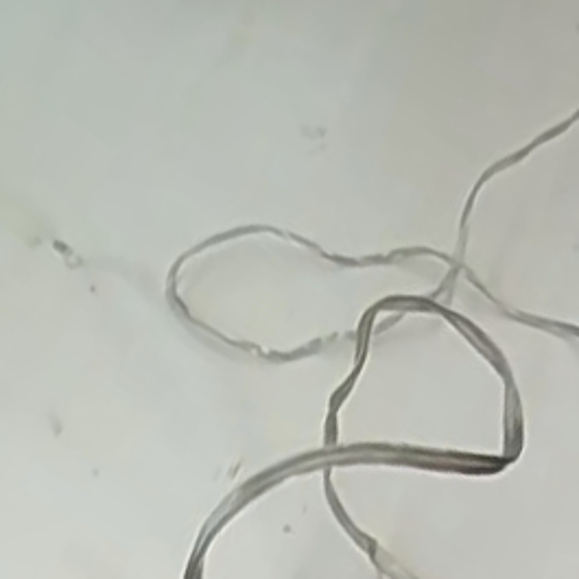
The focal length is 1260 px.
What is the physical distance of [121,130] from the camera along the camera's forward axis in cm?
49.9

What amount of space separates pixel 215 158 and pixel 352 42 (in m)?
0.099

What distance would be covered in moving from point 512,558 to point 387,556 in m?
0.035

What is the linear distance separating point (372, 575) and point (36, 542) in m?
0.092

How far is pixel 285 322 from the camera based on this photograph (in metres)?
0.394

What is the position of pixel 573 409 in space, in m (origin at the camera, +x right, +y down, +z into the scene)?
(0.082, 0.035, 0.359)

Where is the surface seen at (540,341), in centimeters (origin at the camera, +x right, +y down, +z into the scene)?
(7.8, 1.6, 38.4)

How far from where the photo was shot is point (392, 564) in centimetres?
31.1

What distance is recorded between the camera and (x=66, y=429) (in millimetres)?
371

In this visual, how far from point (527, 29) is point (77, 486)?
0.294 m

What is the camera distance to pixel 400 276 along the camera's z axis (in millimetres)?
408

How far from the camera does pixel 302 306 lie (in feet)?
1.309

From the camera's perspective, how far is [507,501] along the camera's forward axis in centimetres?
34.2

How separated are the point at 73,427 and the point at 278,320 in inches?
2.80

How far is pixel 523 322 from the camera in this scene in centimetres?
38.9

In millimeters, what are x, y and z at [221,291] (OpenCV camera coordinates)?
(-21, 1, 405)

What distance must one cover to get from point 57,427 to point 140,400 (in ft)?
0.082

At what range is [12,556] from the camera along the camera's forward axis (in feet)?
1.103
